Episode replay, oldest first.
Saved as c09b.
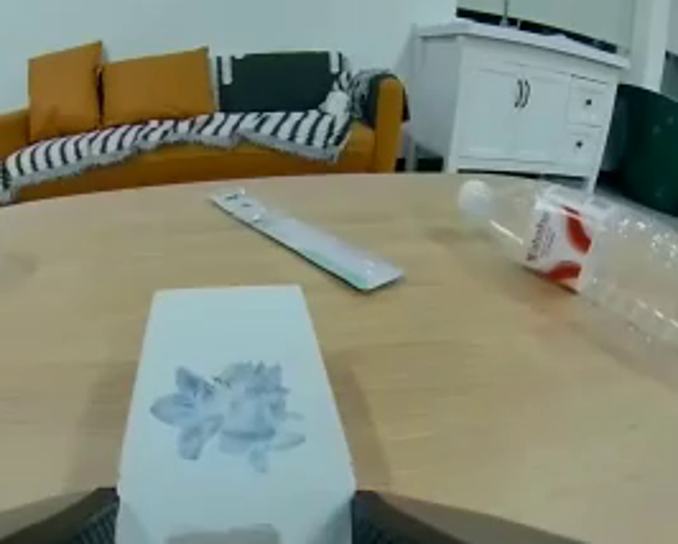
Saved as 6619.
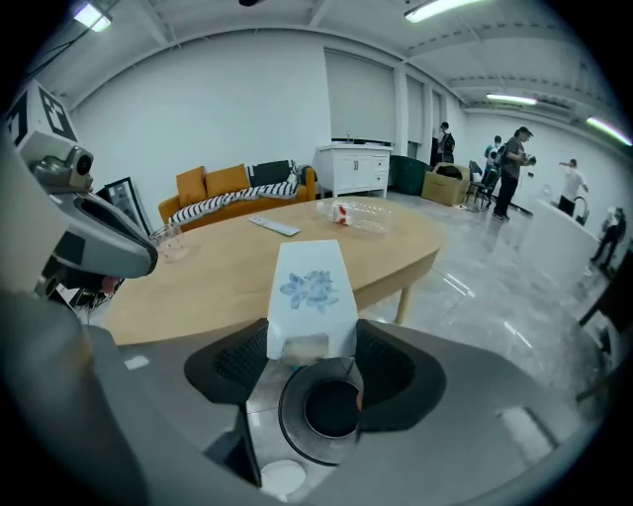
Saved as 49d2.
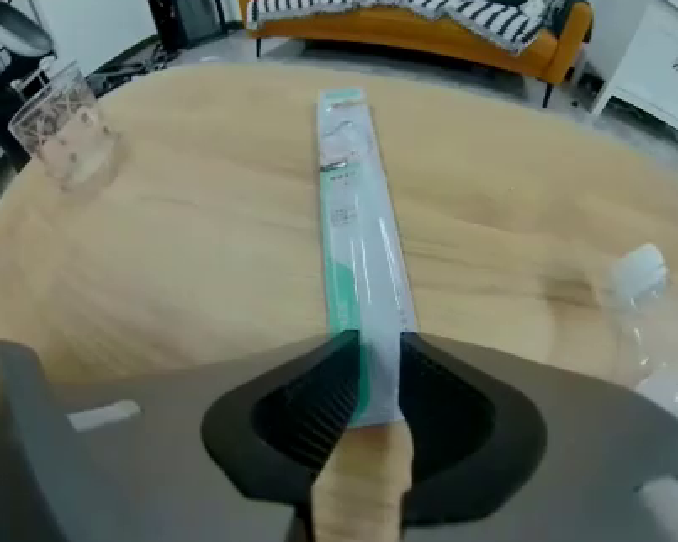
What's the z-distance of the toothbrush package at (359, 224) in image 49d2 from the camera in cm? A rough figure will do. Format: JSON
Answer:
{"answer_cm": 14}
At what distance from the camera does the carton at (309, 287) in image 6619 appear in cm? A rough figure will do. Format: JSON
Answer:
{"answer_cm": 11}
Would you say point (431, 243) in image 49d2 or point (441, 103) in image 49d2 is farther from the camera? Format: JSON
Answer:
{"answer": "point (441, 103) in image 49d2"}
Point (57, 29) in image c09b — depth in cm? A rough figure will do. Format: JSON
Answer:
{"answer_cm": 143}
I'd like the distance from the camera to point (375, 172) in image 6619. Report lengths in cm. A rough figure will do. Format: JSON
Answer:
{"answer_cm": 195}
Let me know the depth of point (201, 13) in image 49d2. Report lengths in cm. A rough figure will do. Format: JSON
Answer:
{"answer_cm": 128}
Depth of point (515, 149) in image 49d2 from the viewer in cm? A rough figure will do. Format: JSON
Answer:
{"answer_cm": 16}
